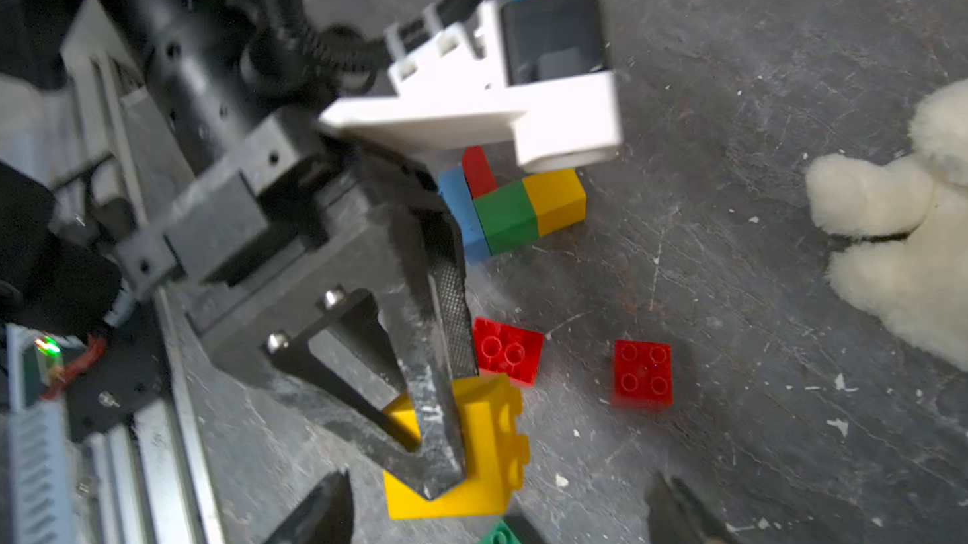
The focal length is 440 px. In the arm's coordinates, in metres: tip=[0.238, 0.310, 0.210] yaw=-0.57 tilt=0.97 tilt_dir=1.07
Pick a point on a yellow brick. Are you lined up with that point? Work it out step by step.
Yellow brick: pixel (494, 426)
Where the gripper would land, going straight down: (545, 499)
Error right in the image: about -0.009 m
Error up in the image: about 0.018 m
Image right, in the arm's axes = (cos(yaw), sin(yaw)) = (cos(-0.57), sin(-0.57)) = (0.842, -0.540)
Image up, in the arm's axes = (-sin(yaw), cos(yaw)) = (0.540, 0.842)
Move = error right * image right + error up * image up = -0.009 * (0.842, -0.540) + 0.018 * (0.540, 0.842) = (0.002, 0.020) m
New position = tip + move = (0.238, 0.310) + (0.002, 0.020) = (0.240, 0.330) m
Length of the move = sqrt(0.002^2 + 0.020^2) = 0.02010 m
Lined up (within 0.02 m)? 0.02010 >= 0.02, so no
